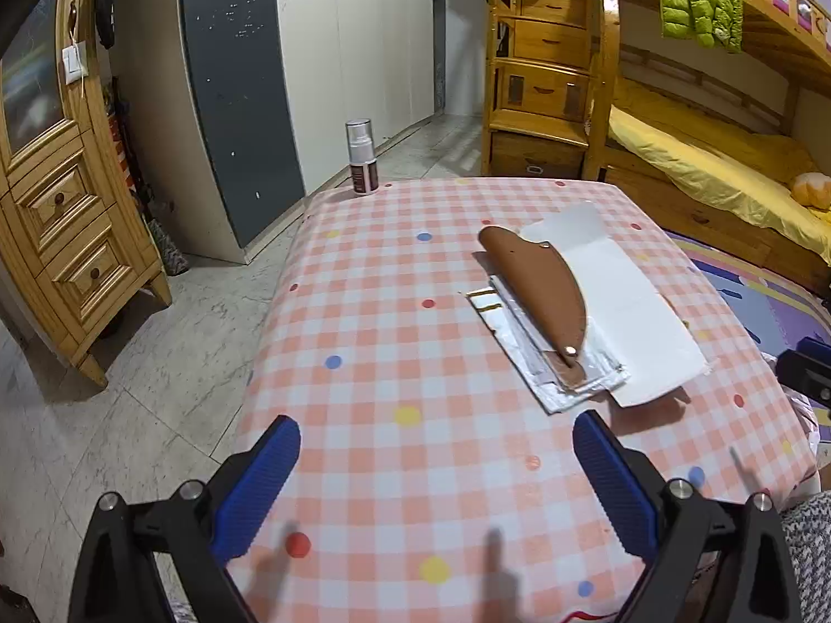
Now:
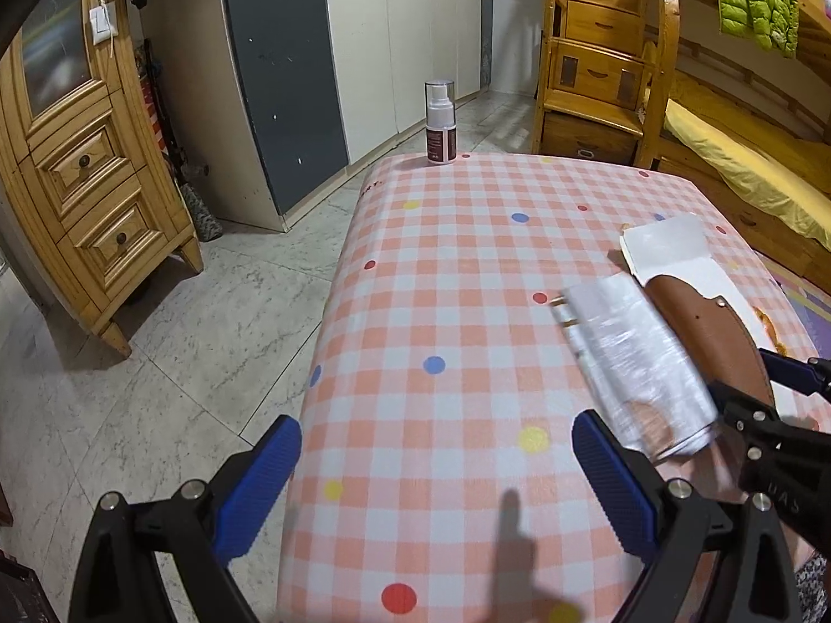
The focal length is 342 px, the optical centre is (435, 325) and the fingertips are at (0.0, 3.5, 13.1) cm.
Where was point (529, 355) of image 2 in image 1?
[411, 350]
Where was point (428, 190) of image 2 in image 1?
[349, 220]
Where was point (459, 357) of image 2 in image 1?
[353, 355]
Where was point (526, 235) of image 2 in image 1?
[427, 251]
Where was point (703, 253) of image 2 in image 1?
[598, 246]
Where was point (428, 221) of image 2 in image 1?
[344, 247]
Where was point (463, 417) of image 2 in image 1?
[352, 400]
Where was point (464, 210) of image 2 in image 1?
[377, 235]
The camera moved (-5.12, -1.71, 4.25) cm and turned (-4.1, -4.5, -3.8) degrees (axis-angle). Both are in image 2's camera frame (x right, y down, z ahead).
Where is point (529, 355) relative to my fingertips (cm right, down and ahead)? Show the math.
In image 1: (411, 350)
Lens distortion: small
Corrected for the turn = (411, 350) rotated by (4.1, 4.5, 3.8) degrees = (437, 325)
Shift in x = 437 − 529 = -92 px
Pixels from centre = 437 − 435 = 2 px
Depth = (focal length × move right − pixels from centre × move ahead) / shift = (342 × (-5.12) − 2 × 4.25) / (-92) = (-1751.04 − 8.5) / (-92) = -1759.54 / (-92) = 19.1 cm
Right of the camera ≈ 5.4 cm
Down from the camera ≈ 1.7 cm
From the fingertips = (right, down, depth) − fingertips = (5.4, 1.7, 19.1) − (0.0, 3.5, 13.1) = (5.4, -1.8, 6.0) cm
Is that point where the fingertips would close? no
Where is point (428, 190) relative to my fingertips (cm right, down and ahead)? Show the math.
In image 1: (349, 220)
Lens distortion: too large to triangulate
Estimated depth ≈ 31.0 cm
Right of the camera ≈ -0.7 cm
Down from the camera ≈ -13.0 cm
From the fingertips = (right, down, depth) − fingertips = (-0.7, -13.0, 31.0) − (0.0, 3.5, 13.1) = (-0.7, -16.5, 17.9) cm
Is that point where the fingertips would close? no
